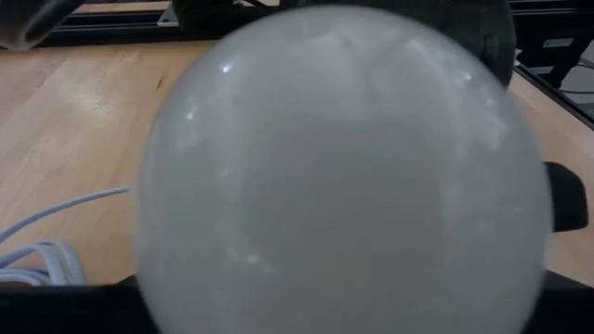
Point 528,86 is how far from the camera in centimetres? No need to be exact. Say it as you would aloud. thirty-two centimetres
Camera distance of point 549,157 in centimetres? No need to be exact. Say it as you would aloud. twenty-five centimetres
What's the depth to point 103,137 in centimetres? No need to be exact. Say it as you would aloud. twenty-seven centimetres
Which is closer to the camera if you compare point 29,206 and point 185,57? point 29,206
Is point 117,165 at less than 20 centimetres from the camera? no
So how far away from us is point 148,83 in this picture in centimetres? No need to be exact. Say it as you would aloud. thirty-four centimetres
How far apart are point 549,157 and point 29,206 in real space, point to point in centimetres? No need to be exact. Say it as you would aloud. forty-one centimetres
